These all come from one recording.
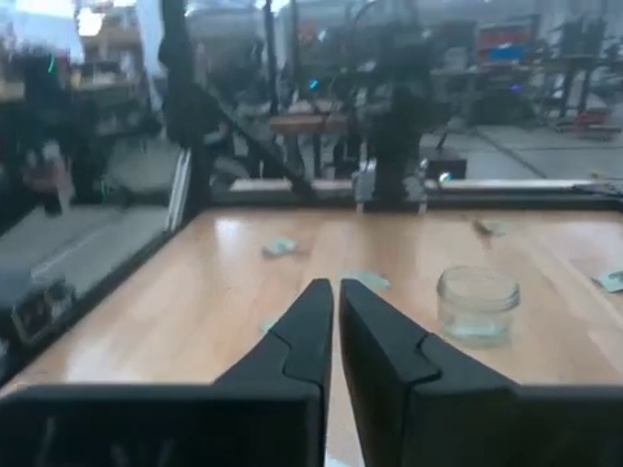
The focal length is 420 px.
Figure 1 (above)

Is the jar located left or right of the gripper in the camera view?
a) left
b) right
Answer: b
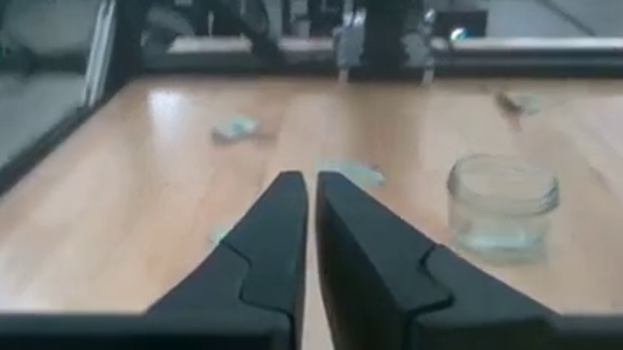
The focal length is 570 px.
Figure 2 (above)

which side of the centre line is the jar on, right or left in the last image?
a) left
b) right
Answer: b
